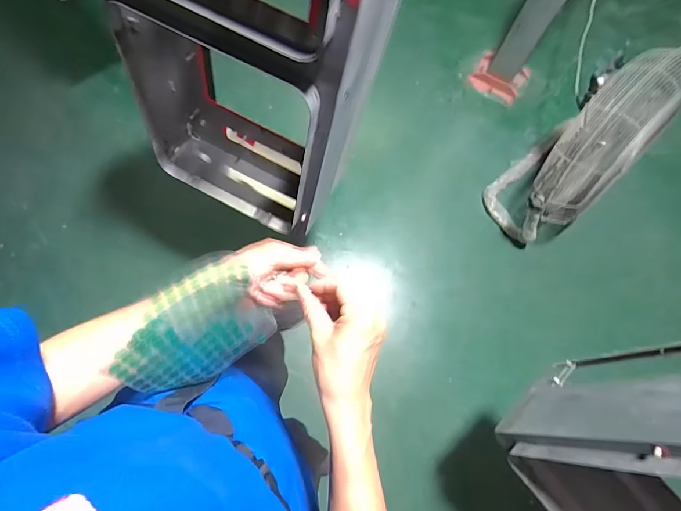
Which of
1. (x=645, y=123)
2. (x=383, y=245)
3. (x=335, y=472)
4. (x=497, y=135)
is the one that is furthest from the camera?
(x=497, y=135)

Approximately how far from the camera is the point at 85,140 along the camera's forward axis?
141.0cm

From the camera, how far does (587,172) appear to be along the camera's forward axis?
119.5cm

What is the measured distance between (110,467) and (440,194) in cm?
151.7

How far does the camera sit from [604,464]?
55.0 cm

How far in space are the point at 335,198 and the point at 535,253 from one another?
727 millimetres

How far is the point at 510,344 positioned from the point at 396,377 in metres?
0.387

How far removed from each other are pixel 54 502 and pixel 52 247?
147.4 centimetres

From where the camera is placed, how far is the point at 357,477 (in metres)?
0.321

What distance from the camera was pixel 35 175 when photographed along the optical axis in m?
1.401

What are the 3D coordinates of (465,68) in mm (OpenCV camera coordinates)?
(494, -744, 1561)

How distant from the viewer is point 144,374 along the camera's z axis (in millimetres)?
365

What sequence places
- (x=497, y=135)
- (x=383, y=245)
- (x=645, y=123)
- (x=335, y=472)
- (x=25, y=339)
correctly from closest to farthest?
(x=25, y=339) < (x=335, y=472) < (x=645, y=123) < (x=383, y=245) < (x=497, y=135)

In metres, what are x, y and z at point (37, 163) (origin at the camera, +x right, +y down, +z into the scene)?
(-1.174, -0.356, 1.409)

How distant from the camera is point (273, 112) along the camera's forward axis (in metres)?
1.457

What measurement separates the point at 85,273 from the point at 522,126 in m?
1.764

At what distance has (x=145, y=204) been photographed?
4.693ft

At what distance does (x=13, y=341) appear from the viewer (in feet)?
0.806

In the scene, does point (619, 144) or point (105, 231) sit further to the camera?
point (105, 231)

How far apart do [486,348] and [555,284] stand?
36.7 cm

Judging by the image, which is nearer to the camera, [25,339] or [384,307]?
[25,339]

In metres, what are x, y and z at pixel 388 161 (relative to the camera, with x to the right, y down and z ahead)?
(0.201, -0.401, 1.655)

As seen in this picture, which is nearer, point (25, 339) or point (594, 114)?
point (25, 339)
